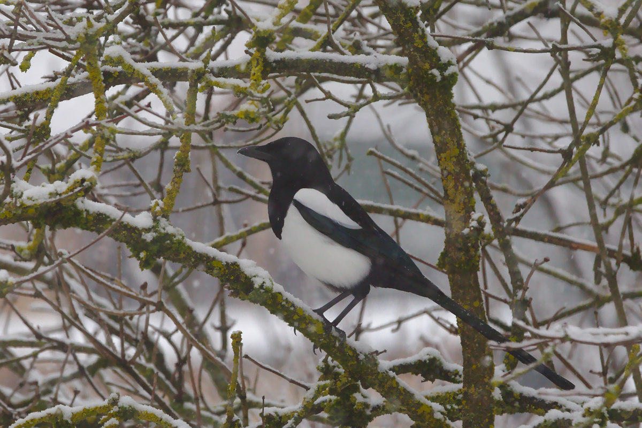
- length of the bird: 440 millimeters.
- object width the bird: 118 millimeters.
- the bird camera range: 762 millimeters.
